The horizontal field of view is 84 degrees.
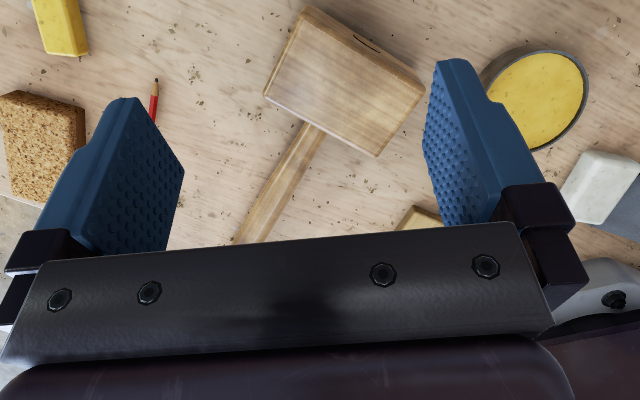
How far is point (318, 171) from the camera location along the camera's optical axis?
0.389m

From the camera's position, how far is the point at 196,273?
6.8 cm

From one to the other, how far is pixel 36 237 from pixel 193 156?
31.0 centimetres

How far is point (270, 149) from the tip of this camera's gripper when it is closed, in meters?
0.253

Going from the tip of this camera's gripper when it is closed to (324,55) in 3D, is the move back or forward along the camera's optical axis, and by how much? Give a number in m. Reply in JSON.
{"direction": "forward", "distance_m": 0.143}

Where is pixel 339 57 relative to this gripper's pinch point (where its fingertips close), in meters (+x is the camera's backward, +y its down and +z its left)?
(-0.144, -0.081, -0.025)

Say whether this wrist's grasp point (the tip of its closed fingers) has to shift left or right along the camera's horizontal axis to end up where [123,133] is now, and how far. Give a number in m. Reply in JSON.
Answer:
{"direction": "left", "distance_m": 0.049}

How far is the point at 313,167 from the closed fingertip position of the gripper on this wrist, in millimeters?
258

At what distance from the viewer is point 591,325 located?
423 millimetres

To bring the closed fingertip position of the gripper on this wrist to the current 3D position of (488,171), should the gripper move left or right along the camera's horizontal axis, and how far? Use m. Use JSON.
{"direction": "right", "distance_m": 0.049}

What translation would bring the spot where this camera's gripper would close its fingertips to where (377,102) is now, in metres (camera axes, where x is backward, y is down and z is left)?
(-0.162, -0.052, -0.056)

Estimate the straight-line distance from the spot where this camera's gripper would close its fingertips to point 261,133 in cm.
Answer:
24.7

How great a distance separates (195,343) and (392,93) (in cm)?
26.2

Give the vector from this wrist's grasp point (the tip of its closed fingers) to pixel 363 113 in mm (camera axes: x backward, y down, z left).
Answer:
(-168, -44, -46)

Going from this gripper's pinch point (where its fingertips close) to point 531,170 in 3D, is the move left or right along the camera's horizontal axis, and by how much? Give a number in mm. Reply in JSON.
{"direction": "right", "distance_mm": 58}

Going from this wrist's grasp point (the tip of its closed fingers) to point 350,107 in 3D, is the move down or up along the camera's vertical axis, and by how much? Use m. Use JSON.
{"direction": "up", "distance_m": 0.048}

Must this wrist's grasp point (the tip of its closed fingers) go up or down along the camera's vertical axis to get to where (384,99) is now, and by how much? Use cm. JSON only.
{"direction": "up", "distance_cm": 5.4}

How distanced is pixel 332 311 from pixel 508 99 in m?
0.327

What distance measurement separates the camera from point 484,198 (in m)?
0.082

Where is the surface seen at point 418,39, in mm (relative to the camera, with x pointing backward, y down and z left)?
(-319, -143, -88)
